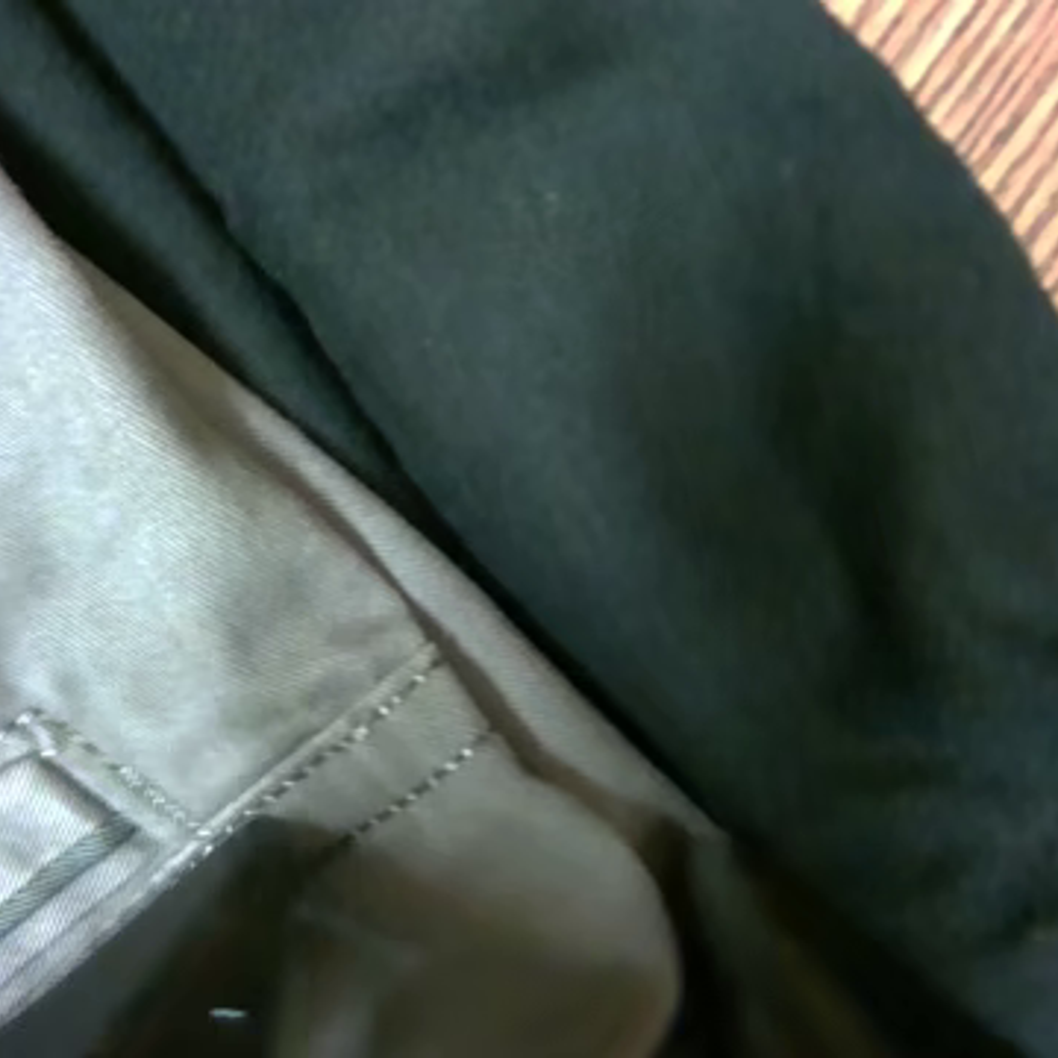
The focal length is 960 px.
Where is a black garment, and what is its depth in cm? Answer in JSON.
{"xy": [618, 224], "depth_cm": 9.2}
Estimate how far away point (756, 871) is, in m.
0.080
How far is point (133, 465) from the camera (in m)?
0.091
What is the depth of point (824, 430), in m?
0.094
